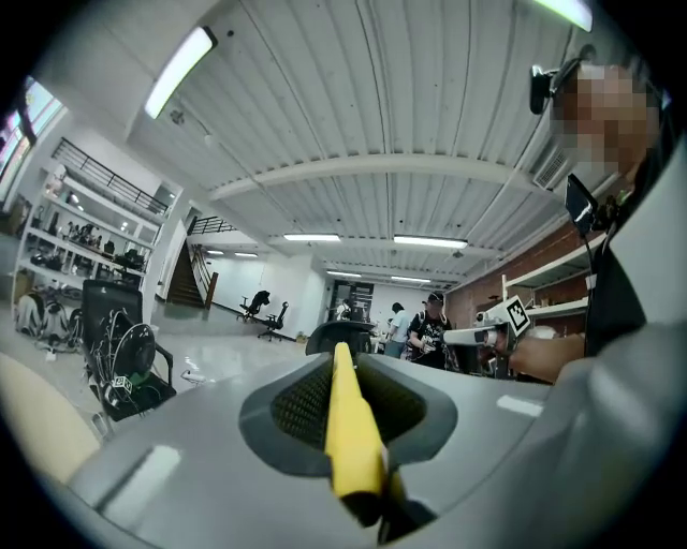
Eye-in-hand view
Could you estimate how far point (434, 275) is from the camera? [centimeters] Maybe 464.9 cm.
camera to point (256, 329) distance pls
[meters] The depth is 4.396 m.
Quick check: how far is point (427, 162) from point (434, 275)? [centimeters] My estimate is 399.7 cm.
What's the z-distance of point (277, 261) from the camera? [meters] 5.106 m, roughly.
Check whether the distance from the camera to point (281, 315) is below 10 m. yes
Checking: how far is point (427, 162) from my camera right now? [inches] Estimated at 54.2 in.
